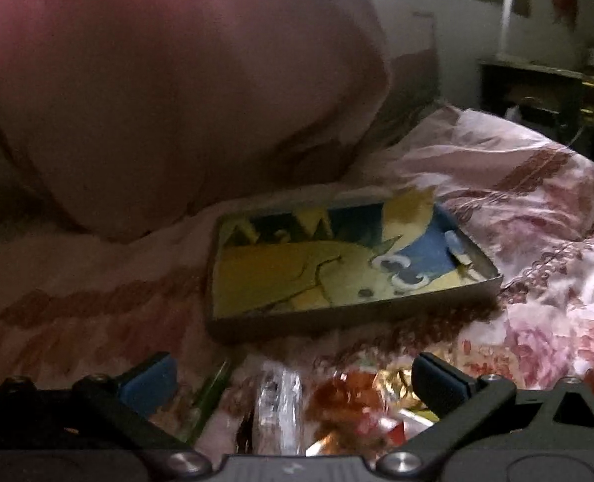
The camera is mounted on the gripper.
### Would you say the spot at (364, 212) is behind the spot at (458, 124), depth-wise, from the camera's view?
no

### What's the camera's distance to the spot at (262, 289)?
about 47.0 cm

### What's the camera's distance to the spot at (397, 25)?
about 89.1 cm

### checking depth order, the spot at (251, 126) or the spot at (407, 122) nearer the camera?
the spot at (251, 126)

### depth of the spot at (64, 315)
about 40.6 cm

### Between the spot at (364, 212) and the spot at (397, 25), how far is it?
about 65.4 cm

